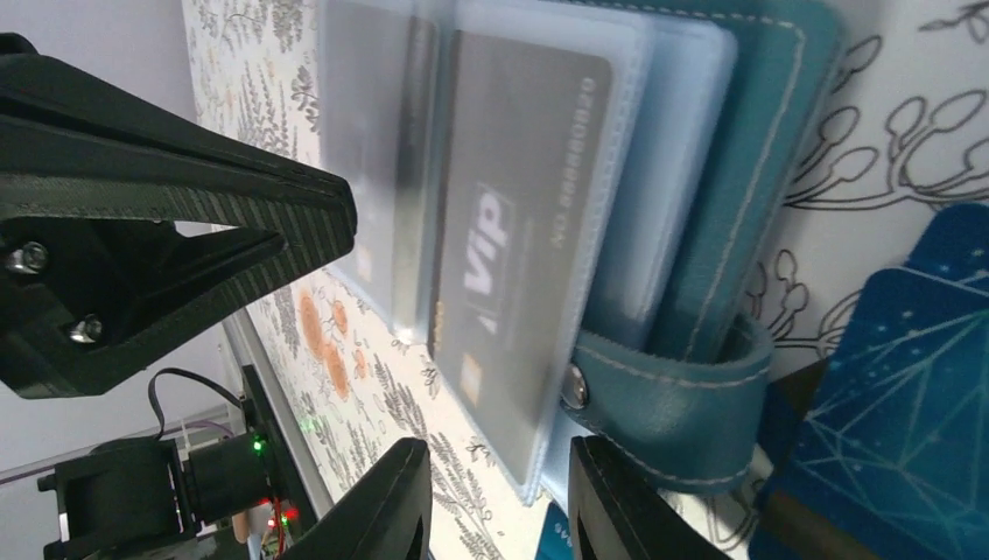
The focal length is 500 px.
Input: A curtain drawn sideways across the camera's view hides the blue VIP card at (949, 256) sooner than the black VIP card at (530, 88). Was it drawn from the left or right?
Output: right
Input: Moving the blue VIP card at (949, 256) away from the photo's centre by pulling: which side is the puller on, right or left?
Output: right
